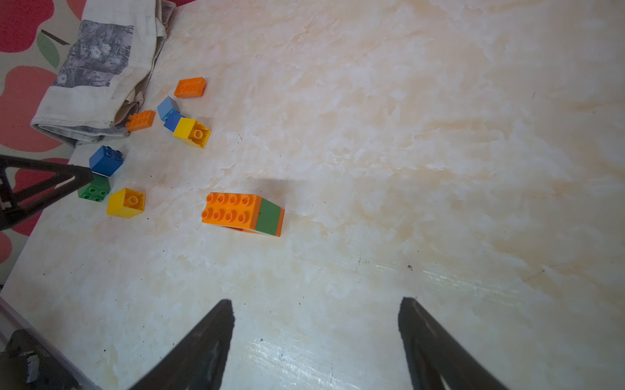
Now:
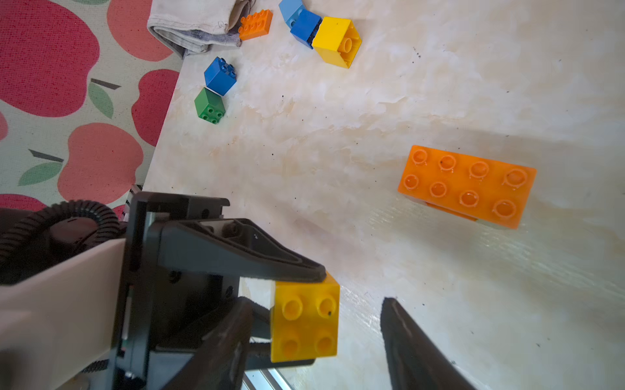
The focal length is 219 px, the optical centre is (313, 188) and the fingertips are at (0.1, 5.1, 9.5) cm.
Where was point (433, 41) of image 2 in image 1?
[248, 130]
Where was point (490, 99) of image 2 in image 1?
[273, 161]
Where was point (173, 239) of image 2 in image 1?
out of view
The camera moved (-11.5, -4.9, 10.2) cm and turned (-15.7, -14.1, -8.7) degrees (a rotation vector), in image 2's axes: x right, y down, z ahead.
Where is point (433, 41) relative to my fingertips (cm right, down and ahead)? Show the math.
In image 1: (248, 130)
Lens distortion: small
Corrected for the turn = (248, 130) rotated by (15.7, 14.1, 8.7) degrees = (314, 56)
Shift in x = 314 - 433 = -119 px
Pixels from centre = 314 - 313 = 1 px
Depth = (focal length * move right - pixels from centre * move ahead) / shift = (219 * (-11.5) - 1 * 10.2) / (-119) = (-2518.5 - 10.2) / (-119) = -2528.7 / (-119) = 21.2 cm
Right of the camera ≈ 11.6 cm
Down from the camera ≈ -13.3 cm
From the fingertips = (right, down, depth) - fingertips = (11.6, -13.3, 21.2) - (0.1, 5.1, 9.5) = (11.5, -18.4, 11.7) cm
Between the fingers? no
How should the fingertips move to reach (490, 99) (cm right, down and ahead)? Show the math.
In image 1: (273, 161)
Lens distortion: small
Corrected for the turn = (273, 161) rotated by (15.7, 14.1, 8.7) degrees = (336, 95)
Shift in x = 336 - 490 = -154 px
Pixels from centre = 336 - 313 = 23 px
Depth = (focal length * move right - pixels from centre * move ahead) / shift = (219 * (-11.5) - 23 * 10.2) / (-154) = (-2518.5 - 234.6) / (-154) = -2753.1 / (-154) = 17.9 cm
Right of the camera ≈ 14.5 cm
Down from the camera ≈ -6.8 cm
From the fingertips = (right, down, depth) - fingertips = (14.5, -6.8, 17.9) - (0.1, 5.1, 9.5) = (14.4, -11.9, 8.4) cm
Between the fingers? no
